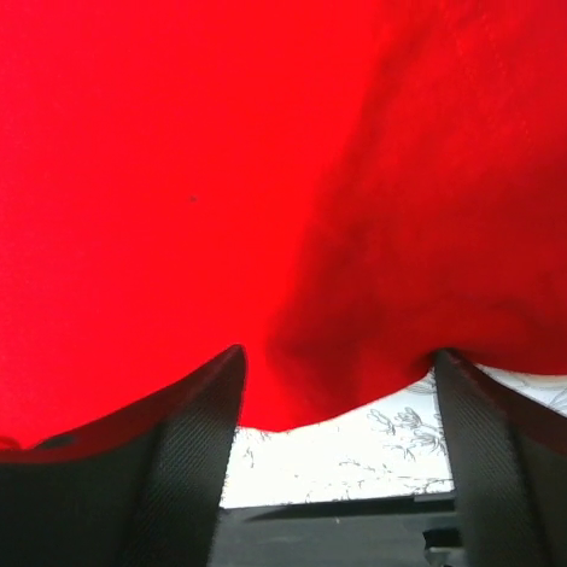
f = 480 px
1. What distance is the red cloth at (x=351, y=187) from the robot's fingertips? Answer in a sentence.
Measured from the fingertips, the red cloth at (x=351, y=187) is 0.053 m away.
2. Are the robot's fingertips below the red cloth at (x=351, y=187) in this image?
Yes.
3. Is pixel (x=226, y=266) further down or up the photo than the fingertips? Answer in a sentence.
Pixel (x=226, y=266) is further up in the photo.
